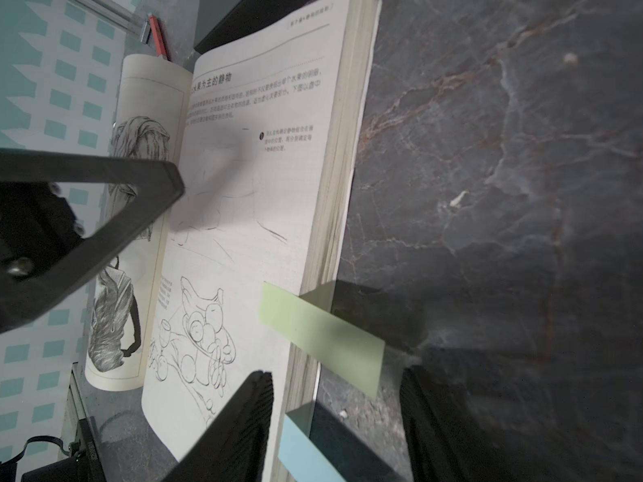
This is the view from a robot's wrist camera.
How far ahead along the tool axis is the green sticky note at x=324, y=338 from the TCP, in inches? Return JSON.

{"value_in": 0.8}

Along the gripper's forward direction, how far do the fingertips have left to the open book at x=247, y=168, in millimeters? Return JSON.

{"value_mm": 104}

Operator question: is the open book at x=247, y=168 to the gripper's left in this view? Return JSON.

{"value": true}

